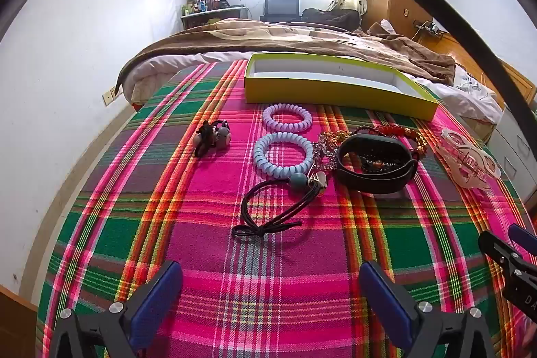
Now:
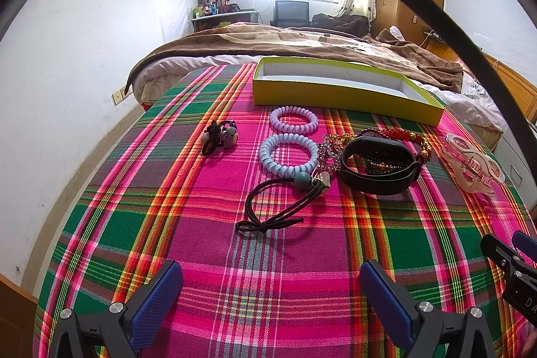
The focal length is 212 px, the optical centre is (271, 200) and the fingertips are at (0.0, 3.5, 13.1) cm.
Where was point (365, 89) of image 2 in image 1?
[358, 85]
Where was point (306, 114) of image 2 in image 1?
[299, 111]
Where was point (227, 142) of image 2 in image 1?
[220, 142]
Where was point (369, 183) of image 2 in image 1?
[366, 182]
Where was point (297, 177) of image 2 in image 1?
[293, 178]
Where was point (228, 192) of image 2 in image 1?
[223, 195]
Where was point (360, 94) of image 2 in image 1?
[353, 90]
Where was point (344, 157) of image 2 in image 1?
[340, 156]
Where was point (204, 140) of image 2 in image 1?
[197, 142]
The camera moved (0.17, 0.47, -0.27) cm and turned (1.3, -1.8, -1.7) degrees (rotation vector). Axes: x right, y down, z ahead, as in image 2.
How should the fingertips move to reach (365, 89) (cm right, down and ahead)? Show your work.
Same point in image 1: (358, 85)
Lens distortion: too large to triangulate
Depth by eye ≈ 21.5 cm
Right of the camera ≈ 11.5 cm
Down from the camera ≈ -13.5 cm
Offset = (right, down, depth) - fingertips = (11.5, -13.5, 21.5) - (0.0, 3.5, 13.1) = (11.5, -17.0, 8.4) cm
If I closed now, would that point be between the fingertips? no
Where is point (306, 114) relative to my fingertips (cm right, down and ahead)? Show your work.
Same point in image 1: (299, 111)
Lens distortion: small
Without the rotation = (299, 111) rotated by (-1.3, 1.8, 1.7) degrees = (308, 117)
Parallax in y = 117 - 114 = 3 px, too small to triangulate
Depth by eye ≈ 22.0 cm
Right of the camera ≈ 3.9 cm
Down from the camera ≈ -9.5 cm
Offset = (right, down, depth) - fingertips = (3.9, -9.5, 22.0) - (0.0, 3.5, 13.1) = (3.9, -13.0, 8.9) cm
If I closed now, would that point be between the fingertips? no
